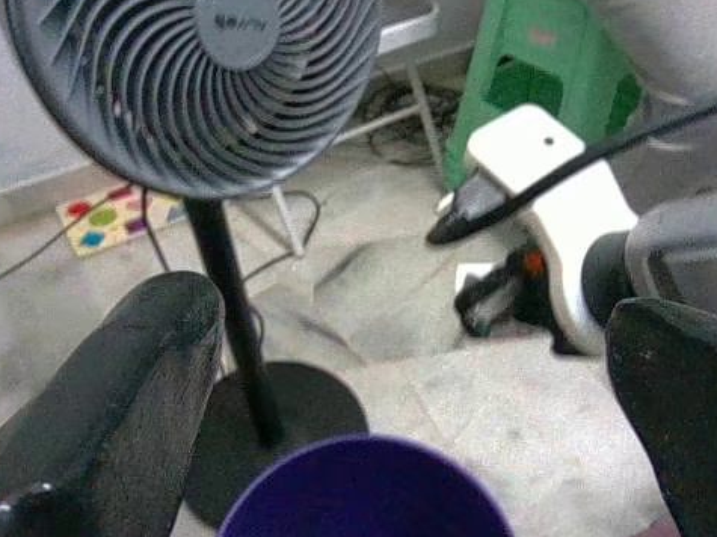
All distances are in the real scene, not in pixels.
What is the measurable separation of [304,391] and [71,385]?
0.922m

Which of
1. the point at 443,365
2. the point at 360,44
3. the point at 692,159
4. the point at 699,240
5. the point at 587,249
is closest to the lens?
the point at 699,240

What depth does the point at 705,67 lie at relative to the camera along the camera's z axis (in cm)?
77.5

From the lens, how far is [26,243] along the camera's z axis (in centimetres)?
124.9

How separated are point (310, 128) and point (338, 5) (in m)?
0.094

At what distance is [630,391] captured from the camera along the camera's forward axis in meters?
0.096

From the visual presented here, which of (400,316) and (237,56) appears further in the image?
(400,316)

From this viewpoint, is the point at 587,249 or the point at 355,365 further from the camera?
the point at 355,365

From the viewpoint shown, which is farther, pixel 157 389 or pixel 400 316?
pixel 400 316

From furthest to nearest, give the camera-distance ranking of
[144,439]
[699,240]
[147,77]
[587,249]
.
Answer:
[147,77], [587,249], [699,240], [144,439]

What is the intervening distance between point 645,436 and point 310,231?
1178 millimetres

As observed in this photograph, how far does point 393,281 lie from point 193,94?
0.768 m

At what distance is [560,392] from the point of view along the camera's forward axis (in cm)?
98.8

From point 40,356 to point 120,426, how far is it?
3.664 ft

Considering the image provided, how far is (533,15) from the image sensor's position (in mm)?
1050

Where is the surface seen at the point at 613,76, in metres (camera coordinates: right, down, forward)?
(0.416, -0.314, 0.993)

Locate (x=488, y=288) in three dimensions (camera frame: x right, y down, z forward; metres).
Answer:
(0.061, 0.010, 0.287)

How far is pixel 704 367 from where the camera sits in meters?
0.076

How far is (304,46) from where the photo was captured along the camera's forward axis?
0.457 meters

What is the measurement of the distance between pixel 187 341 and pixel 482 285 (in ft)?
0.725

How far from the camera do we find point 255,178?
1.581ft

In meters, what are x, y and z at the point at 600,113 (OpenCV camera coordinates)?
(0.410, -0.263, 1.036)

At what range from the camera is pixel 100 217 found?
1.301 m
